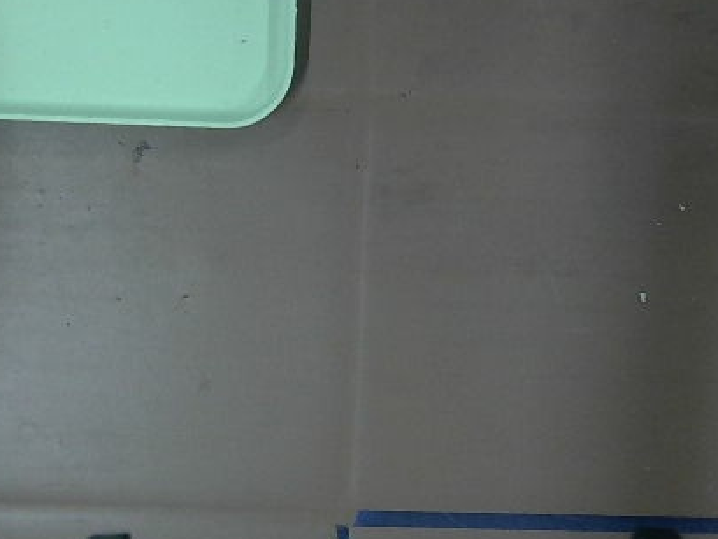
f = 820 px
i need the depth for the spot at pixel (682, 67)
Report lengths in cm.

The depth is 43.9 centimeters.

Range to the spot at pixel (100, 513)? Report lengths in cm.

46.8 centimeters.

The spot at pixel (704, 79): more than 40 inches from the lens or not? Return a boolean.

False

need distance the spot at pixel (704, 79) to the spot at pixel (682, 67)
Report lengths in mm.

About 14 millimeters apart.

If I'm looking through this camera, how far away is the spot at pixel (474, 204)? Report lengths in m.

The spot at pixel (474, 204) sits about 0.446 meters away.

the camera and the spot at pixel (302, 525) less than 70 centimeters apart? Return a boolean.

True

